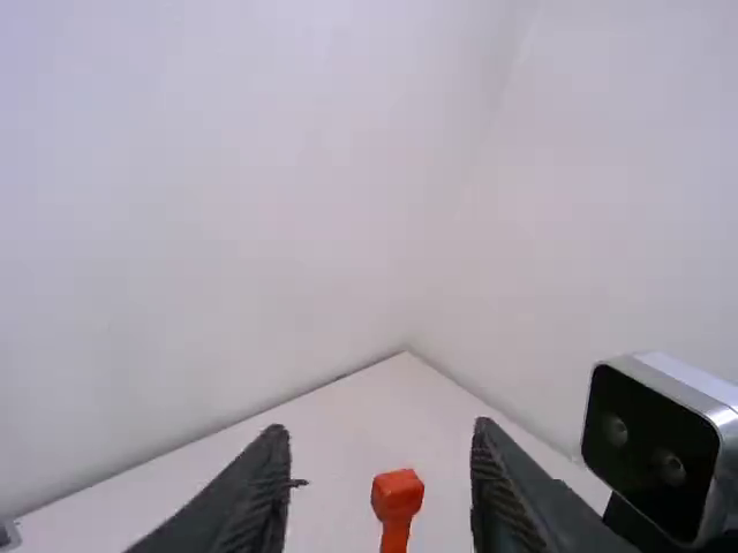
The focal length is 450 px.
Q1. How far is the point at 369,475 from where the picture was taken? Report lengths in cm. Format: JSON
A1. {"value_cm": 67.8}

Q2. How much distance lies between the point at 172,104 and the point at 601,225, point to point? Report lengths in cm. Format: JSON
A2. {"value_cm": 71.4}

Q3. Let me know the depth of the point at 294,67. Report lengths in cm. Format: JSON
A3. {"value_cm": 50.2}

Q4. Find the distance between the point at 193,506 and the camera. Report lengths in cm. Format: JSON
A4. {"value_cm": 6.1}

